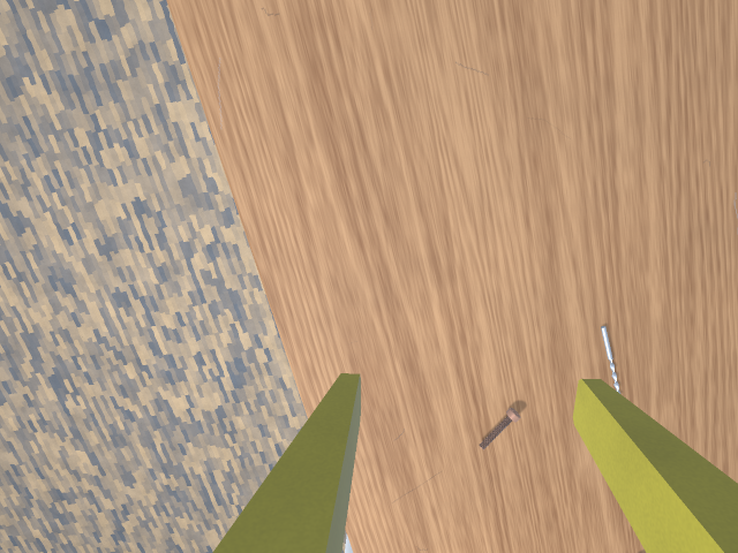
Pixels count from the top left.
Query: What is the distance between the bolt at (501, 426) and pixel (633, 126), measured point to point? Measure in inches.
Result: 8.3 inches
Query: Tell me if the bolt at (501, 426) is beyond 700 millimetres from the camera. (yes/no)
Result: No.
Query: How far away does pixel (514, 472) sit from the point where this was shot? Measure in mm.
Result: About 323 millimetres from the camera.
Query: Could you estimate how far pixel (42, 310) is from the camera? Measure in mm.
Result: Its depth is about 1339 millimetres.
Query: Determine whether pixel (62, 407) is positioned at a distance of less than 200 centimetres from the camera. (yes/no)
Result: Yes.
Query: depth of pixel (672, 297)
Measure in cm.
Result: The depth is 27.9 centimetres.
